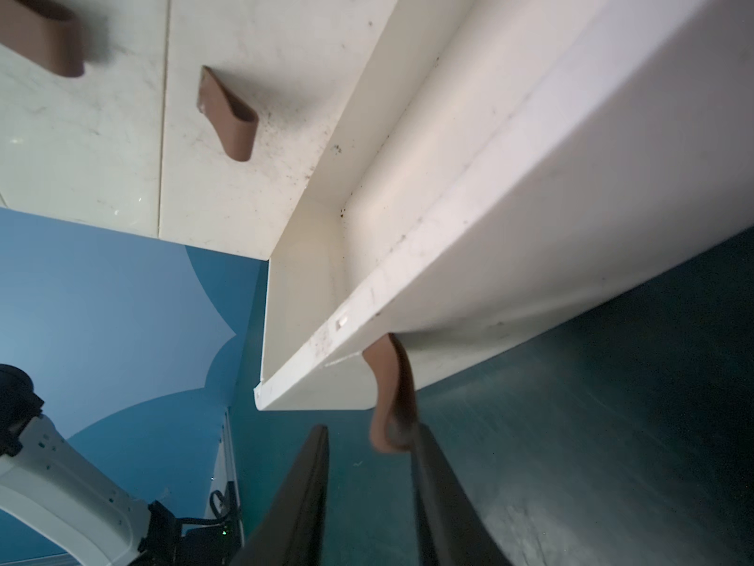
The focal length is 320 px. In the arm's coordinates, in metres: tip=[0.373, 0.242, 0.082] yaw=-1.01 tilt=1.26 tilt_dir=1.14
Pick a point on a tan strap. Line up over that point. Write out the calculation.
Tan strap: pixel (393, 421)
Where the gripper would land: (390, 452)
Offset right in the image ≈ 0.004 m
Offset up in the image ≈ 0.008 m
Image right, in the arm's axes = (cos(yaw), sin(yaw)) = (cos(-1.01), sin(-1.01)) = (0.532, -0.847)
Image up, in the arm's axes = (-sin(yaw), cos(yaw)) = (0.847, 0.532)
Move = offset right × image right + offset up × image up = 0.004 × (0.532, -0.847) + 0.008 × (0.847, 0.532) = (0.009, 0.001) m
New position = tip + move = (0.373, 0.242) + (0.009, 0.001) = (0.382, 0.243) m
Length of the move = √(0.009² + 0.001²) = 0.009 m
Lined up before moving (within 0.02 m)? 0.009 < 0.02, so yes
